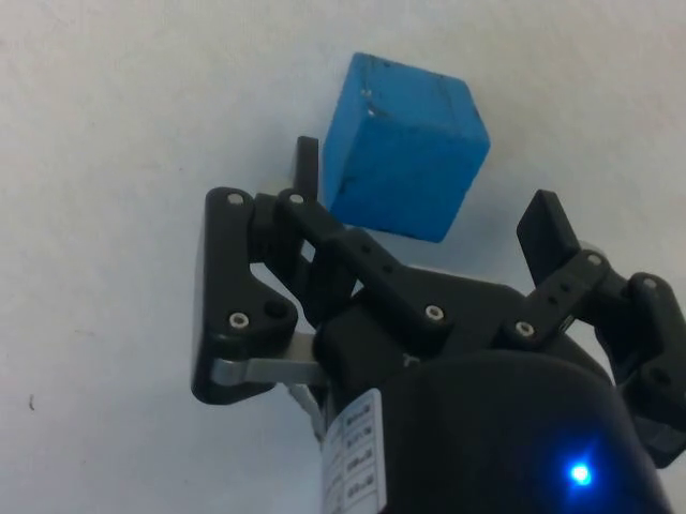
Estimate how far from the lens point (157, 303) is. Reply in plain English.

Somewhere near 0.347 meters.

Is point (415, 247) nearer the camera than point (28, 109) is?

No.

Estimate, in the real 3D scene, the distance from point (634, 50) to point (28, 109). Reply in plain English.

About 0.247 meters, straight-line.

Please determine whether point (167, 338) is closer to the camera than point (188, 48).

No.

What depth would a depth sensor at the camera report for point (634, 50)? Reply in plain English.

Close to 0.266 meters.

